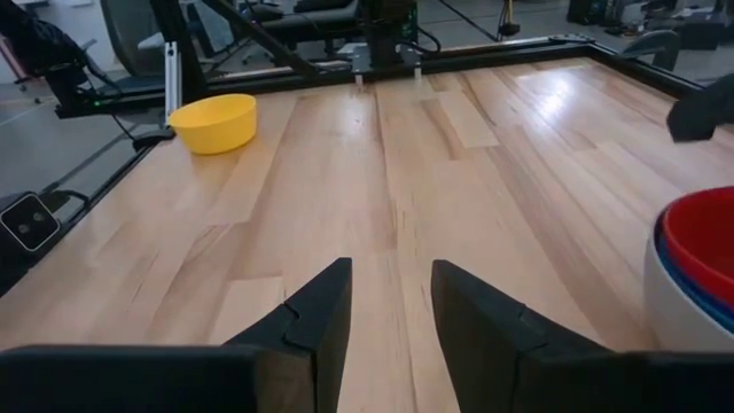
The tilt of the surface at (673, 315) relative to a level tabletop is 85°.
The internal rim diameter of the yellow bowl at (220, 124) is 10.8 cm.
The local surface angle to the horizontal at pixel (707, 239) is 61°.
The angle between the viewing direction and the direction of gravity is 55°.
